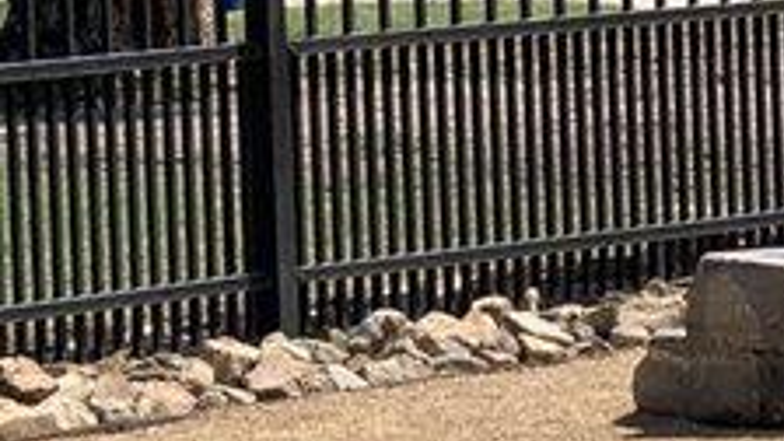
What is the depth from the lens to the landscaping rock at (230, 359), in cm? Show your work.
Opposite edges: (200, 357), (259, 357)
Physical size parallel to the image plane ≈ 18.7 cm
Apparent size = 259 − 200 = 59 px
Focal length ≈ 4910 px
Depth = focal length × physical size ÷ apparent size = 4910 × 18.7 ÷ 59 = 1556.2 cm
